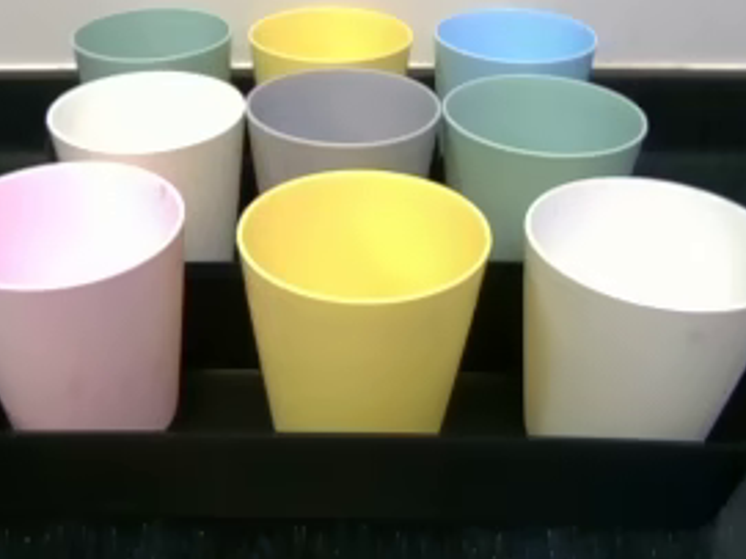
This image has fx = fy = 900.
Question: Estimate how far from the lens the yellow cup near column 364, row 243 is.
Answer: Approximately 31.0 cm.

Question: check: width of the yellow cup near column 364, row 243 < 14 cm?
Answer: Yes

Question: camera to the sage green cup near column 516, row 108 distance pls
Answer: 39.0 cm or so.

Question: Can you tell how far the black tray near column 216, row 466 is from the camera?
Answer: That's 27.5 cm.

